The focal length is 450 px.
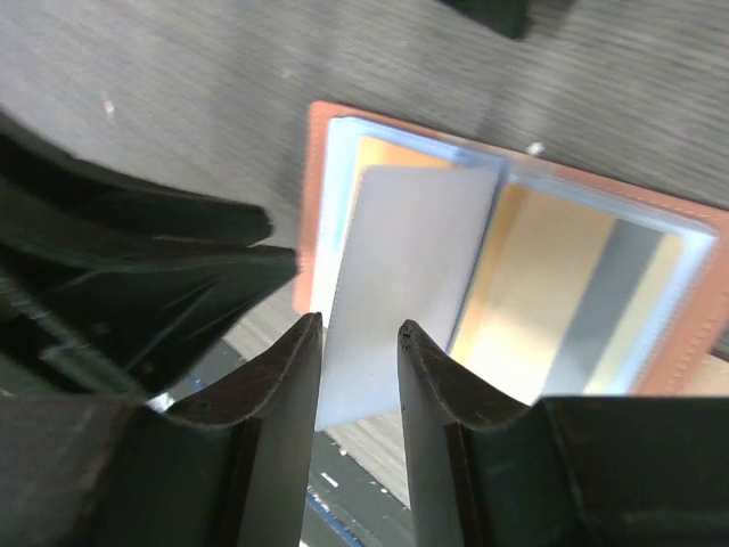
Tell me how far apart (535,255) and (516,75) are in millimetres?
58

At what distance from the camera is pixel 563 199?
0.139 metres

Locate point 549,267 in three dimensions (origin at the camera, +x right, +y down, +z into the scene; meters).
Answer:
(0.061, -0.002, 0.147)

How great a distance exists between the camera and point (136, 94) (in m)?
0.269

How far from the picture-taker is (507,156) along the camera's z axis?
0.484 ft

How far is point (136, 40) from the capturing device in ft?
0.832

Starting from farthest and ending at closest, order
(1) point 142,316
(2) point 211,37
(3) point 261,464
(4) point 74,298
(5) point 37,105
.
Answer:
(5) point 37,105 → (2) point 211,37 → (1) point 142,316 → (4) point 74,298 → (3) point 261,464

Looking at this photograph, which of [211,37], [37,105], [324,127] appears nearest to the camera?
[324,127]

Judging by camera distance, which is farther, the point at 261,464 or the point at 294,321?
the point at 294,321

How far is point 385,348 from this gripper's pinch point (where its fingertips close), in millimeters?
15

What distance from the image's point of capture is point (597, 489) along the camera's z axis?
0.100 ft

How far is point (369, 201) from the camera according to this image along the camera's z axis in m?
0.126

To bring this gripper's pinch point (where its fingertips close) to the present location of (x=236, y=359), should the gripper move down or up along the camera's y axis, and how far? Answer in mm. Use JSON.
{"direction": "down", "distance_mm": 39}

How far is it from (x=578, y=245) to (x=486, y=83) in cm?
6.1

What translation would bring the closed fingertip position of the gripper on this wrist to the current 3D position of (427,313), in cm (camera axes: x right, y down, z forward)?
(2.5, -0.3, 1.3)

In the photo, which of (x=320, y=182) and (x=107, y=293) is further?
(x=320, y=182)

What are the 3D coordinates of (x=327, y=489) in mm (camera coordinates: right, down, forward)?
(-24, 135, 276)

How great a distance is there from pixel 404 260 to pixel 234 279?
0.070 meters

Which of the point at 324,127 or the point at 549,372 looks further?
the point at 324,127

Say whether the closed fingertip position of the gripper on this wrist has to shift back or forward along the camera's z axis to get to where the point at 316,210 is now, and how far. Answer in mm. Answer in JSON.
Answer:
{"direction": "forward", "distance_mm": 56}

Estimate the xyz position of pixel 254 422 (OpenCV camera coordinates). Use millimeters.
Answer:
(-15, 21, 61)

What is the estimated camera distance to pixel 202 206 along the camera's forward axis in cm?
18.4

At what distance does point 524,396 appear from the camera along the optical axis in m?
0.167

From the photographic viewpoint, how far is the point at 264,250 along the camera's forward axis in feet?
0.590

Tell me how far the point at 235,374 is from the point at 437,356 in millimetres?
46

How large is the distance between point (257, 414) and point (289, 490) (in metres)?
0.028
